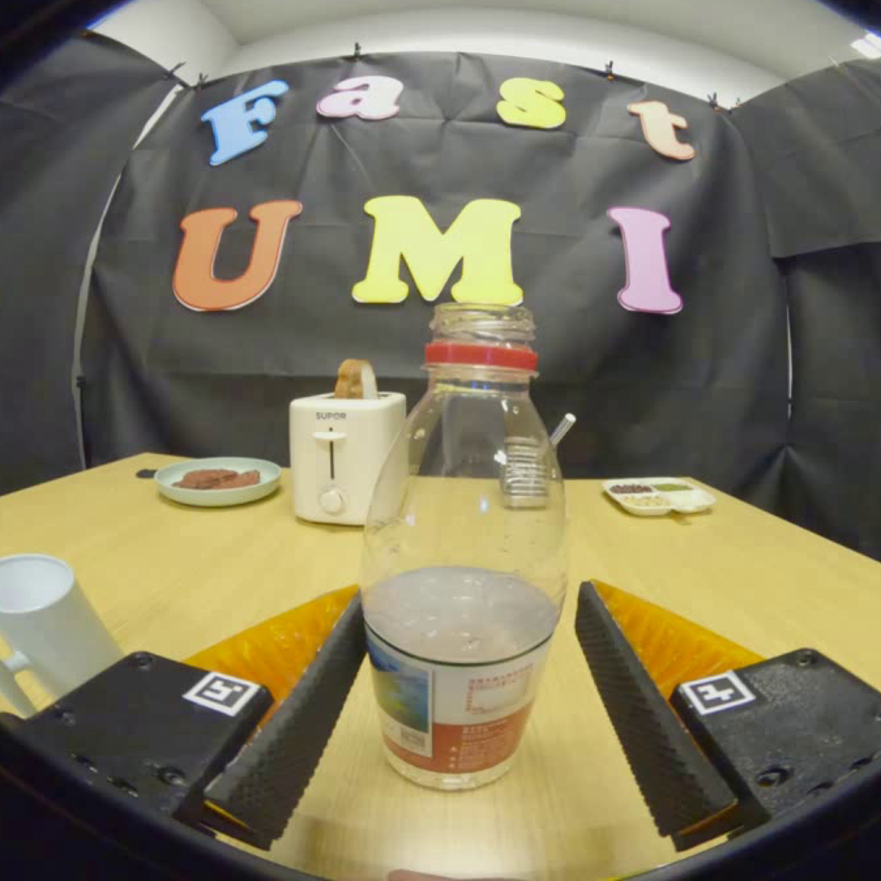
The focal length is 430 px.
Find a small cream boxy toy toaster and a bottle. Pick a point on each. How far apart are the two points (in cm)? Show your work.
Small cream boxy toy toaster: pixel (342, 428), depth ≈ 44.5 cm
Bottle: pixel (465, 530), depth ≈ 10.7 cm
Gap across the image ≈ 14.2 cm
Depth gap = 44.5 − 10.7 = 33.8 cm
Straight-line distance = √(gap across the image² + depth gap²) = √(14.2² + 33.8²) = 36.7 cm
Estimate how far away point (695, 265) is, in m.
0.85
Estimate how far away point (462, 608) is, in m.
0.10
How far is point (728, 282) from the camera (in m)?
0.85
